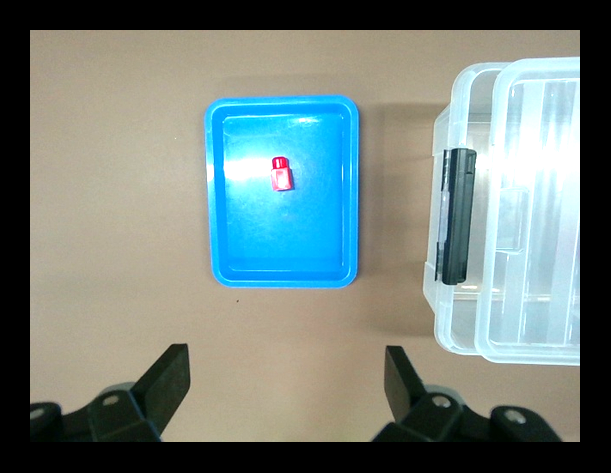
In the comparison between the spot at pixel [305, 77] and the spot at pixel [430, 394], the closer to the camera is the spot at pixel [430, 394].
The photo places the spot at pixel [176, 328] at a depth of 660 mm.
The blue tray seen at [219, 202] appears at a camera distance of 602 mm.
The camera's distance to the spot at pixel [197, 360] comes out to 668 mm.
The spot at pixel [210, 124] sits 568 mm from the camera.
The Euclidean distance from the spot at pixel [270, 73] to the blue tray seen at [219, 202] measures 243 mm.
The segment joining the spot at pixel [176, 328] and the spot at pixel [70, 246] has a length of 260 mm.
